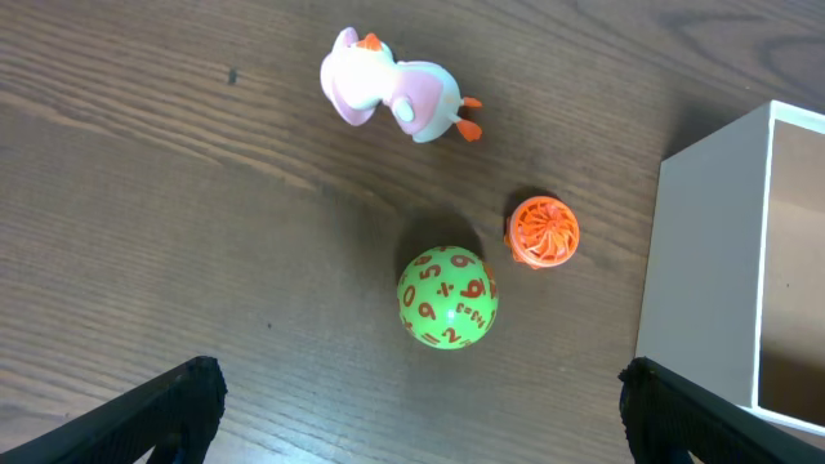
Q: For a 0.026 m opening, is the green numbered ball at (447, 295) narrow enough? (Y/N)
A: N
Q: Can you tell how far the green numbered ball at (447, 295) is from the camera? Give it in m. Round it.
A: About 0.24 m from the camera.
